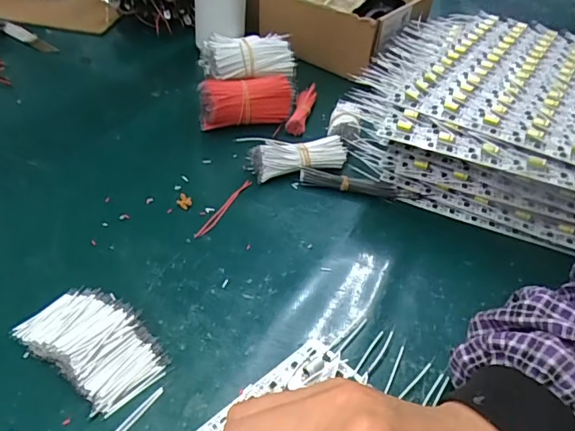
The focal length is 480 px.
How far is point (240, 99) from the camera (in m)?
0.49
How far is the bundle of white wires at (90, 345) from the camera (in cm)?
28.8
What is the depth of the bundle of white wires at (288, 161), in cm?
46.0
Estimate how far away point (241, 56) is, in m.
0.49
